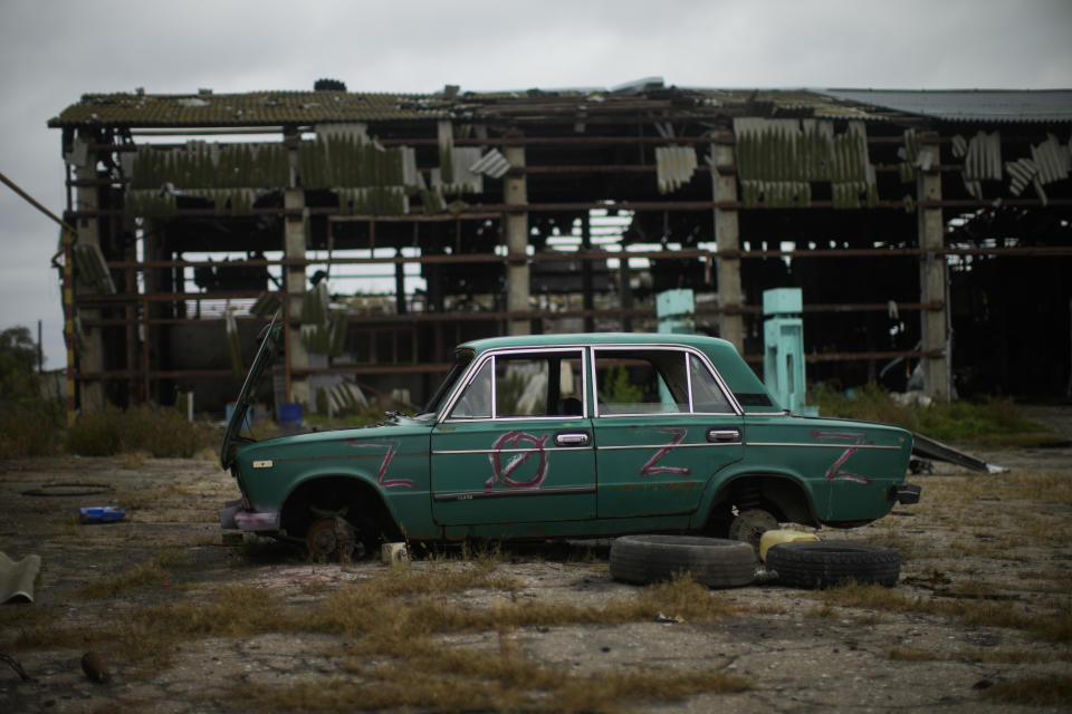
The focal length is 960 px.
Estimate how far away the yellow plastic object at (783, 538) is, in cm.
627.7
